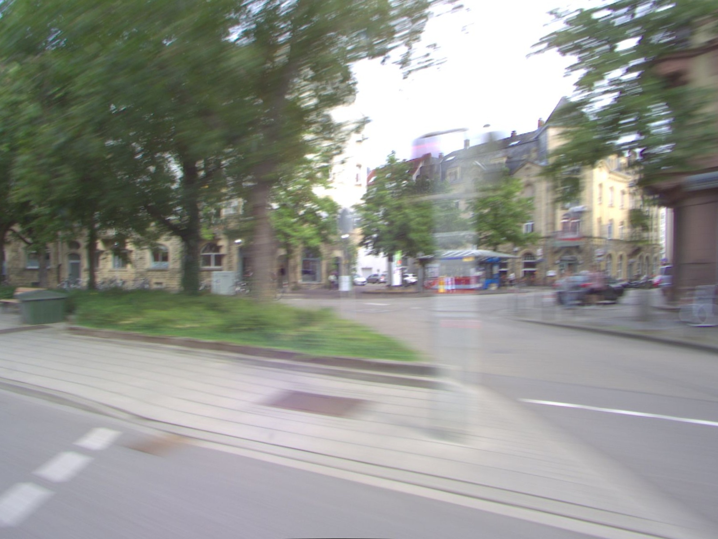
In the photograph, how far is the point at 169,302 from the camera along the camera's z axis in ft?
31.5

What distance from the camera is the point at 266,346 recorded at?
7.27m

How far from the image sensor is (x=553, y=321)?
13444 millimetres

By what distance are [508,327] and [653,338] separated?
134 inches

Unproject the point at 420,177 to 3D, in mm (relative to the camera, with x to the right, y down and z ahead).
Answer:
(559, -816, 4115)

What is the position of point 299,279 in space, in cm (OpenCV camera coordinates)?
(-486, 78, 3543)

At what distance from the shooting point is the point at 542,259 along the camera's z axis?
165 ft

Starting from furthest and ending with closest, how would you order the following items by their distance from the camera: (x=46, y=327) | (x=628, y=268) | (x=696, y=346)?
(x=628, y=268), (x=46, y=327), (x=696, y=346)

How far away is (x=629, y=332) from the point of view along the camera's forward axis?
10.9 m

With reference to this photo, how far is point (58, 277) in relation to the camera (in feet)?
118

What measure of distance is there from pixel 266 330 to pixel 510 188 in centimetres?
3676

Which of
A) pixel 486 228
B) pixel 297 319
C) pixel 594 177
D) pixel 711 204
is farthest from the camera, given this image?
pixel 594 177

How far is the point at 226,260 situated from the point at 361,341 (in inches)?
1169

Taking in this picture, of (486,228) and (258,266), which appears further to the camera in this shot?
(486,228)

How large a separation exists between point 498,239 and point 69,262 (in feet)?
121

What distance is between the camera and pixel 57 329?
33.6ft

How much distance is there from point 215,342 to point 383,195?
22.8 metres

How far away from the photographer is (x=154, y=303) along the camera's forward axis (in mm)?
10219

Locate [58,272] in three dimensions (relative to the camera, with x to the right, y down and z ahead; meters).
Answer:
(-25.31, 0.22, 35.85)

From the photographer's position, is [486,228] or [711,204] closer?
[711,204]

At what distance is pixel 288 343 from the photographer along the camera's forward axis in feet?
23.7

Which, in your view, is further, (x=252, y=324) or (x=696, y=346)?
(x=696, y=346)

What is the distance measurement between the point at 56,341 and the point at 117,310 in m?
1.29
